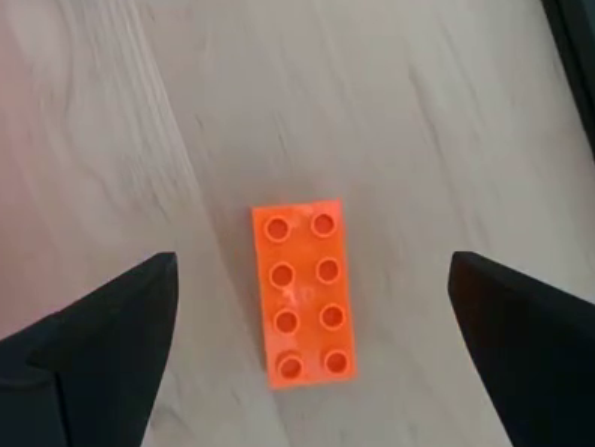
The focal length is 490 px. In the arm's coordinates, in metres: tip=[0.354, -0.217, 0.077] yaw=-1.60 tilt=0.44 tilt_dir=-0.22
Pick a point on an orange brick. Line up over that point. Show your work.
Orange brick: at (302, 294)
Going straight down, the gripper lands at: (283, 254)
Error right in the image ~ 0.006 m
Error up in the image ~ -0.013 m
Image right, in the arm's axes = (cos(yaw), sin(yaw)) = (cos(-1.60), sin(-1.60)) = (-0.029, -1.000)
Image up, in the arm's axes = (-sin(yaw), cos(yaw)) = (1.000, -0.029)
Move = error right * image right + error up * image up = 0.006 * (-0.029, -1.000) + (-0.013) * (1.000, -0.029) = (-0.013, -0.006) m
Target = tip + move = (0.354, -0.217) + (-0.013, -0.006) = (0.341, -0.223) m
Distance to move = sqrt((-0.013)**2 + (-0.006)**2) = 0.014 m
Lined up before the move (within 0.02 m)? 0.014 < 0.02, so yes
